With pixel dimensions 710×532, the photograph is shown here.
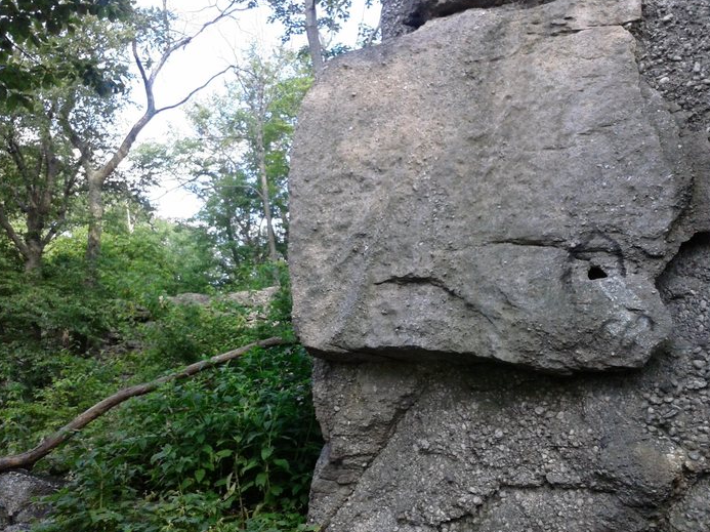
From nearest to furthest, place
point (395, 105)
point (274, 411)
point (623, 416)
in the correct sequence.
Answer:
point (623, 416) → point (395, 105) → point (274, 411)

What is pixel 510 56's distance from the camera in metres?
3.43

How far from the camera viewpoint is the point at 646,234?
2.92 metres

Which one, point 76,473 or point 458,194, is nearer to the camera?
point 458,194

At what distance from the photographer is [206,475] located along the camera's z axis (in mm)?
4170

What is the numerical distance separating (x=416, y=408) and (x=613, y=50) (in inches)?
69.2

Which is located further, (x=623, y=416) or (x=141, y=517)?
(x=141, y=517)

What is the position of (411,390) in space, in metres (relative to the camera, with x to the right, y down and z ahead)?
(0.26, 0.56, 3.43)

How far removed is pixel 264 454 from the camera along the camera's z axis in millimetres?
3952

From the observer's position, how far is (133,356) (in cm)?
851

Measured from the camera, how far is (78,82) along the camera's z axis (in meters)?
15.0

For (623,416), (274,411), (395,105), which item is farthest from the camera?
(274,411)

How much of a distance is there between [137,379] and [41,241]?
8037mm

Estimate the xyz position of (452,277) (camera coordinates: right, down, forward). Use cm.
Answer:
(42, 5, 324)

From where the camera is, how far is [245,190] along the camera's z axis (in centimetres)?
2687

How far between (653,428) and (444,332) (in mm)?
890

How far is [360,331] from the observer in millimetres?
3335

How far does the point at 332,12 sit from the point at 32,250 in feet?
27.7

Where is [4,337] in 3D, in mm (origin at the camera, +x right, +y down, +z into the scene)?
(-5056, 1035, 10846)

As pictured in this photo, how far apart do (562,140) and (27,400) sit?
7941 mm

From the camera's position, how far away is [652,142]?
298 cm

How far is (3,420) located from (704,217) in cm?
686

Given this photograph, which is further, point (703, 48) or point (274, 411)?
point (274, 411)
